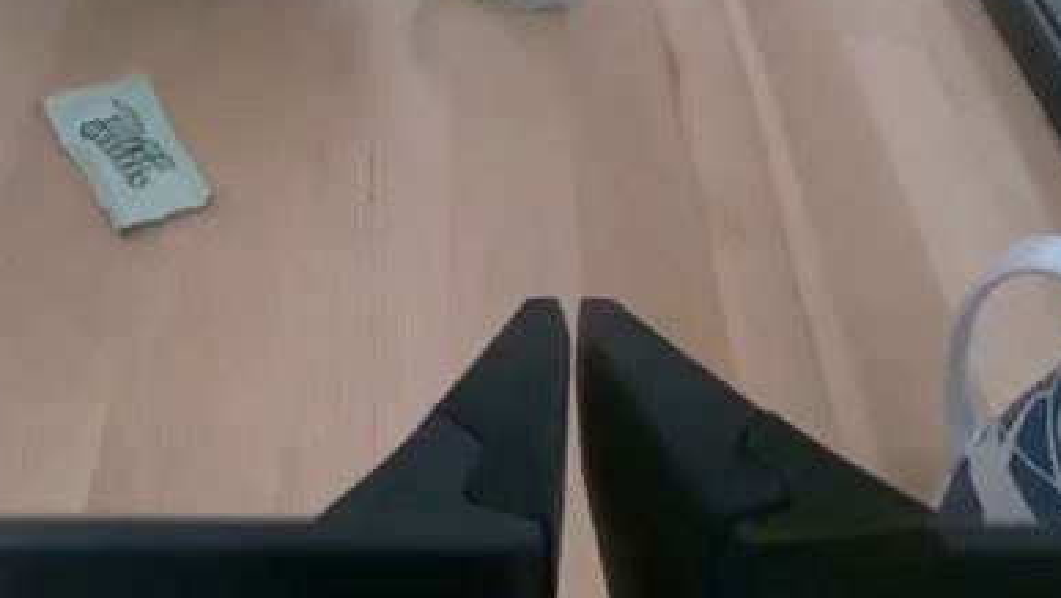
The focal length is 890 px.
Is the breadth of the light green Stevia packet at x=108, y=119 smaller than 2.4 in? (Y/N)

Y

